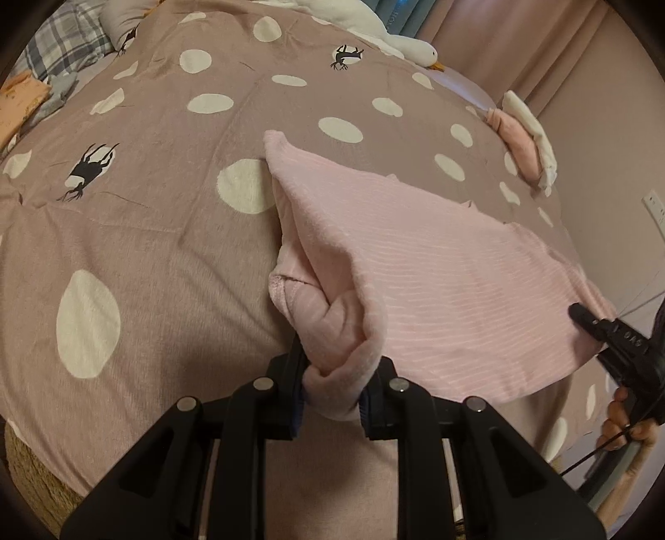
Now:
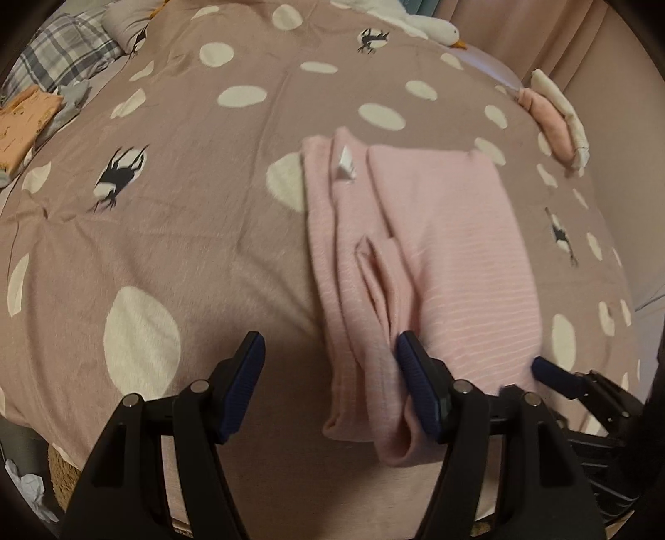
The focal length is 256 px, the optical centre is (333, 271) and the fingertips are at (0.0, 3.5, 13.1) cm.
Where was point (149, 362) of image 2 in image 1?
[92, 341]
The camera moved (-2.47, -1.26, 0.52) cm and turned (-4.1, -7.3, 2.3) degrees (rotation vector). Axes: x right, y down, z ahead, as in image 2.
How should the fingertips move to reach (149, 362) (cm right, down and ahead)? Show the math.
In image 1: (92, 341)
Lens distortion: too large to triangulate
Depth by eye ~ 11.4 cm
Right of the camera ~ -10.8 cm
Down from the camera ~ 5.4 cm
From the fingertips = (right, down, depth) - fingertips = (-10.8, 5.4, 11.4) - (0.0, 3.5, 13.1) = (-10.8, 1.9, -1.7) cm
Would closing now pinch that exact spot? no
